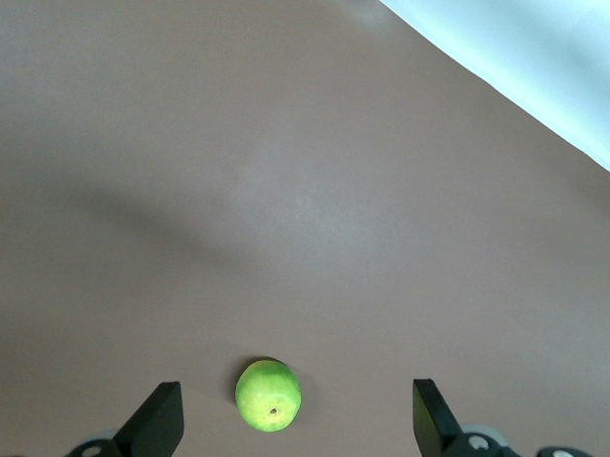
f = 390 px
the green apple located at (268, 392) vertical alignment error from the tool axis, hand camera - Down: 140 mm.
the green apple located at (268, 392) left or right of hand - Left.
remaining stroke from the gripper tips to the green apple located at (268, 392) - 266 mm.
